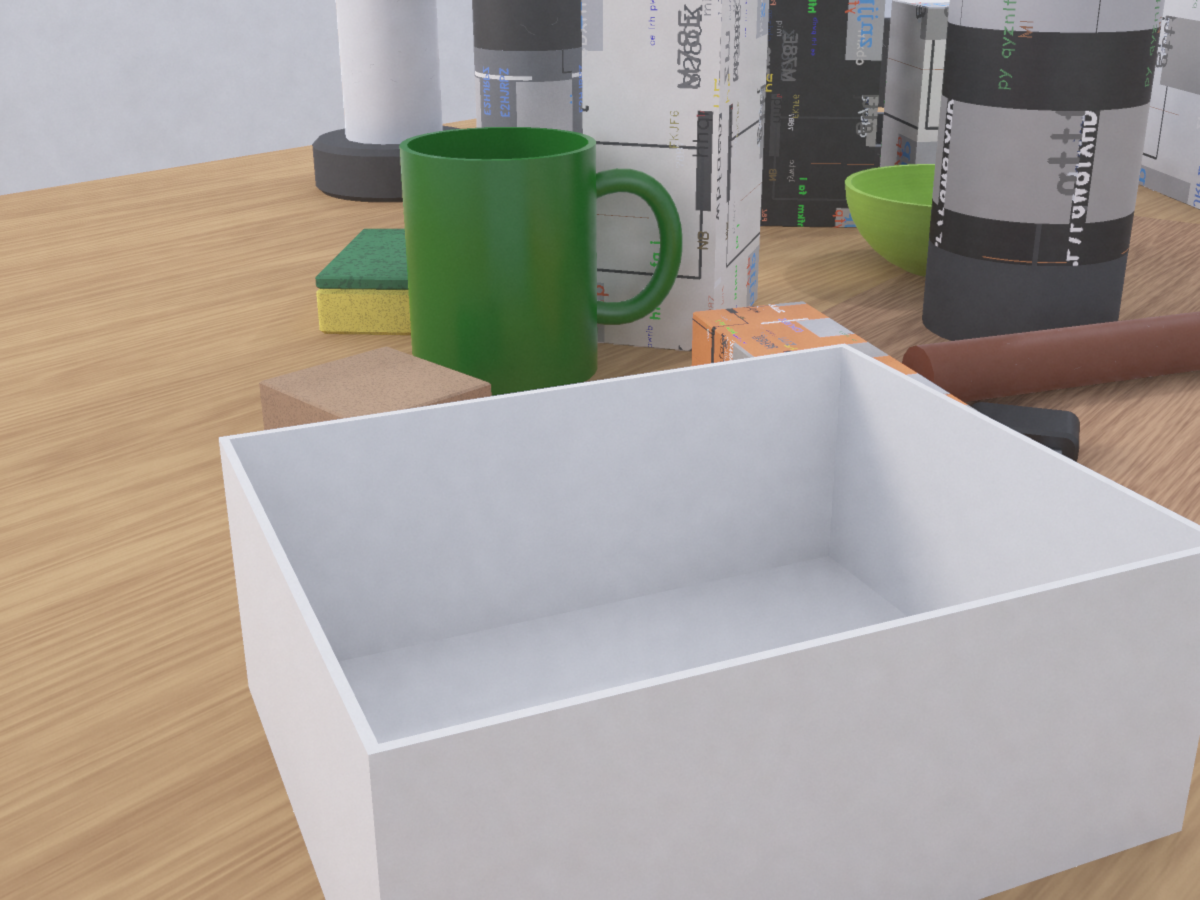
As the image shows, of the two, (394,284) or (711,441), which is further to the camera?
(394,284)

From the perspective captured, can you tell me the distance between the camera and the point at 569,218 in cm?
54.1

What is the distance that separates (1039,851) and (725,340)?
25.6 centimetres

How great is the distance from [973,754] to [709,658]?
10.8 centimetres

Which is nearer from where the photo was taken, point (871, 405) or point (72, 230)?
point (871, 405)

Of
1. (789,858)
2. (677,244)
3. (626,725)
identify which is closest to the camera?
(626,725)

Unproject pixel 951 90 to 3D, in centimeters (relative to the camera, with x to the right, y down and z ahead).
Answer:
(15.3, -15.6, 59.4)

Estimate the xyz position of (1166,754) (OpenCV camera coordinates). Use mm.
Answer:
(120, 64, 288)

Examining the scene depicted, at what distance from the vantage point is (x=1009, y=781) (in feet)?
0.889

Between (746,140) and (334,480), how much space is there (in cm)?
34.2

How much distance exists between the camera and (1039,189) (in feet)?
1.888

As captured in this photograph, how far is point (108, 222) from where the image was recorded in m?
0.856

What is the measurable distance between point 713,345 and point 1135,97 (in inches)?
8.55

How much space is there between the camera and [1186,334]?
560 mm

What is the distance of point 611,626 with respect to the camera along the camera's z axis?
1.241ft

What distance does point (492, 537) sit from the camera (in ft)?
1.205

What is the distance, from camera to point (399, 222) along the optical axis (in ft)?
2.792
